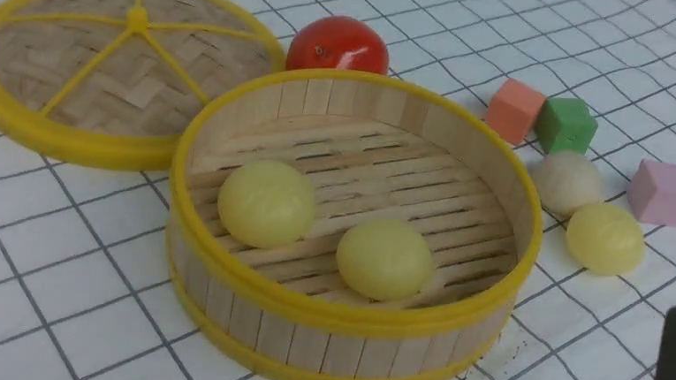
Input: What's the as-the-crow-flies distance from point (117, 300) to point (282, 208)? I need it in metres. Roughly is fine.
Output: ~0.10 m
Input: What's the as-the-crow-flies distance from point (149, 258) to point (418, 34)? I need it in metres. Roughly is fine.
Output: ~0.33 m
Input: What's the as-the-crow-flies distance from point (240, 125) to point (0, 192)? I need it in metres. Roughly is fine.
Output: ~0.14 m
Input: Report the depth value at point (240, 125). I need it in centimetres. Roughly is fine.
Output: ~50 cm
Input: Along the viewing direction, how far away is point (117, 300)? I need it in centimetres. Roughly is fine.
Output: ~45 cm
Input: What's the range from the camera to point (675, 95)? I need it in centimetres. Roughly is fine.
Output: ~68 cm
